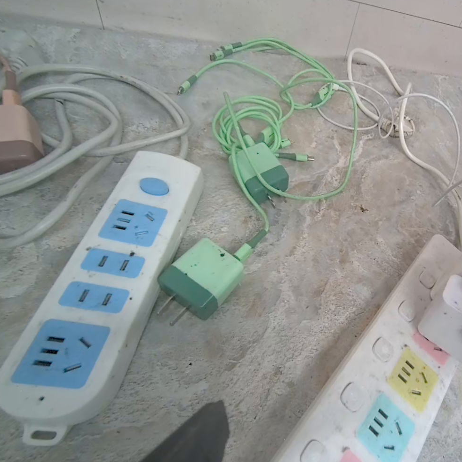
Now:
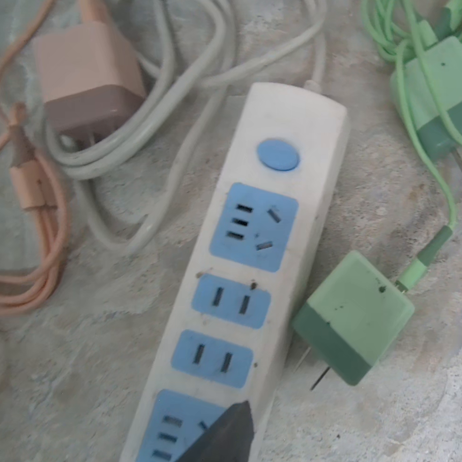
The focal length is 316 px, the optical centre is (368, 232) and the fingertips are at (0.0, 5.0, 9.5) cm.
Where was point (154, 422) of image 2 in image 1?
[38, 341]
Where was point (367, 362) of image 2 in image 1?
[213, 294]
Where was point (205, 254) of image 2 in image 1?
[95, 237]
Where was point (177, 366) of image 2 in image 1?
[64, 303]
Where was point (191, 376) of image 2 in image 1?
[76, 309]
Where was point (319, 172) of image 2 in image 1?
[182, 196]
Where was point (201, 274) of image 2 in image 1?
[90, 248]
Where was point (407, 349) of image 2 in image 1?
[241, 304]
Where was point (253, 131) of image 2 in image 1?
[137, 173]
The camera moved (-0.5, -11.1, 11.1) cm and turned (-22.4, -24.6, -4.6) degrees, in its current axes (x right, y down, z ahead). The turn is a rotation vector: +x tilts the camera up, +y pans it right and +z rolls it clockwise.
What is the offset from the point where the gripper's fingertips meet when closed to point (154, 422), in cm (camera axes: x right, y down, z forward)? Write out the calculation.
Same point in image 1: (38, 341)
Lens distortion: small
Corrected for the turn = (38, 341) rotated by (22.4, 24.6, 4.6) degrees = (247, 186)
Disparity in y = 186 - 422 = -236 px
Pixels from centre = 186 - 232 = -46 px
Depth = (focal length × move down - pixels from centre × move ahead) / disparity = (316 × (-11.1) - (-46) × 11.1) / (-236) = (-3507.6 - (-510.6)) / (-236) = -2997 / (-236) = 12.7 cm
Right of the camera ≈ -8.6 cm
Down from the camera ≈ 7.1 cm
Offset = (right, down, depth) - fingertips = (-8.6, 7.1, 12.7) - (0.0, 5.0, 9.5) = (-8.6, 2.1, 3.2) cm
Between the fingers? no
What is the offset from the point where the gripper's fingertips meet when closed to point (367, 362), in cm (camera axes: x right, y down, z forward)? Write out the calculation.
Same point in image 1: (213, 294)
Lens distortion: small
Corrected for the turn = (213, 294) rotated by (22.4, 24.6, 4.6) degrees = (361, 161)
Disparity in y = 161 - 362 = -201 px
Pixels from centre = 161 - 232 = -71 px
Depth = (focal length × move down - pixels from centre × move ahead) / disparity = (316 × (-11.1) - (-71) × 11.1) / (-201) = (-3507.6 - (-788.1)) / (-201) = -2719.5 / (-201) = 13.5 cm
Right of the camera ≈ 0.0 cm
Down from the camera ≈ 5.2 cm
Offset = (right, down, depth) - fingertips = (0.0, 5.2, 13.5) - (0.0, 5.0, 9.5) = (0.0, 0.2, 4.0) cm
Between the fingers? no
